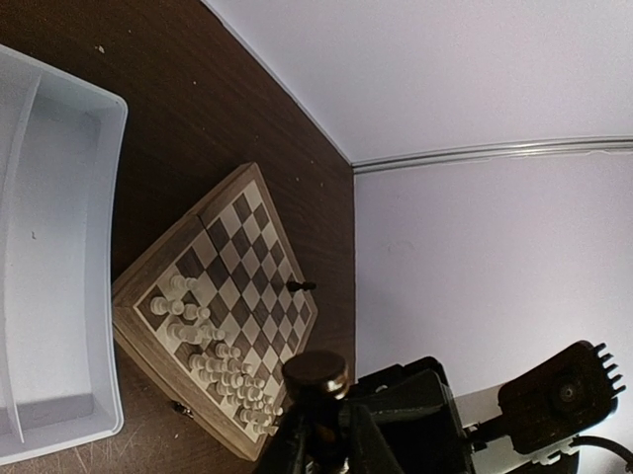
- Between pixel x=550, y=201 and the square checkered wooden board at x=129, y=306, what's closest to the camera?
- the square checkered wooden board at x=129, y=306
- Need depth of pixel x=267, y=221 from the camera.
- about 45.5 cm
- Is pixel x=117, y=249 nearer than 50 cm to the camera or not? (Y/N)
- Y
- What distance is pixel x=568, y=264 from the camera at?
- about 71.0 cm
